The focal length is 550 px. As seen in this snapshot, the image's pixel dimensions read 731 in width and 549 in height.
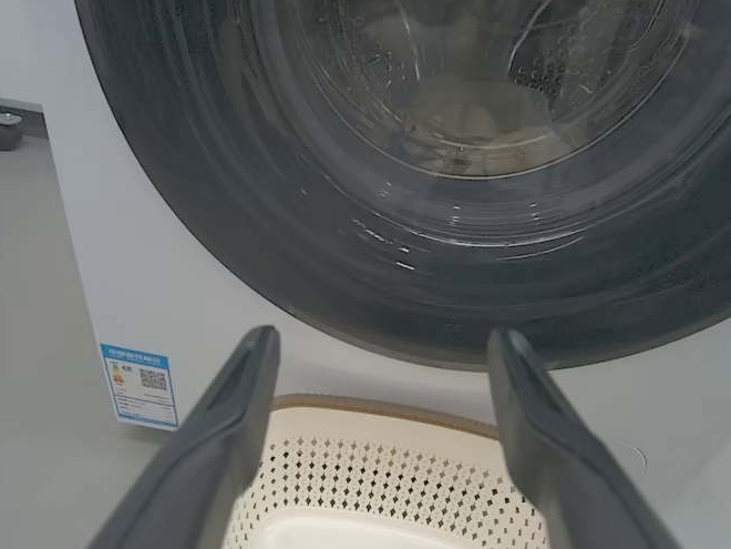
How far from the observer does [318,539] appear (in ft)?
1.72

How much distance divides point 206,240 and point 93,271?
145 mm

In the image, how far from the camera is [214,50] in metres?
0.33

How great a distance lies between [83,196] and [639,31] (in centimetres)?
41.0

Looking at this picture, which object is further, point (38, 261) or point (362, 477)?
point (38, 261)

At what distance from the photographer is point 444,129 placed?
1.274 ft

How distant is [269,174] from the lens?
0.37 metres

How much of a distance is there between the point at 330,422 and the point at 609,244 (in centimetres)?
28.5

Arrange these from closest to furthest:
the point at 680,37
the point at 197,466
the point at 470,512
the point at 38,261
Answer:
the point at 197,466 < the point at 680,37 < the point at 470,512 < the point at 38,261

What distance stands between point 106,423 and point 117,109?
1.399 feet

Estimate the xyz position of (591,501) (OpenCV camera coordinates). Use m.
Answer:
(0.028, 0.028, 0.065)

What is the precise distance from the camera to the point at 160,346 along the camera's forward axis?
0.50m

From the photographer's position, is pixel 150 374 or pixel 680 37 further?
pixel 150 374

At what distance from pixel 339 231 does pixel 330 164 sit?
0.159 ft

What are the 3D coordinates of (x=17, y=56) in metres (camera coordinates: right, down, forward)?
(-0.677, -0.424, 1.035)

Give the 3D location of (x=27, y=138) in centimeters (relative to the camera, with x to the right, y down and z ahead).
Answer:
(-74.5, -29.9, 118.3)

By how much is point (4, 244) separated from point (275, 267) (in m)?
0.71

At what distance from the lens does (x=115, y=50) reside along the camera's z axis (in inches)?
11.83

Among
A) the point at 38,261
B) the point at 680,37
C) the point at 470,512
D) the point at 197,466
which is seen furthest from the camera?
the point at 38,261

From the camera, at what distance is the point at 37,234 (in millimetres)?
898

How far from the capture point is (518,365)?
3.48 inches

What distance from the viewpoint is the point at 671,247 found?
343 millimetres

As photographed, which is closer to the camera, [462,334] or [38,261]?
[462,334]
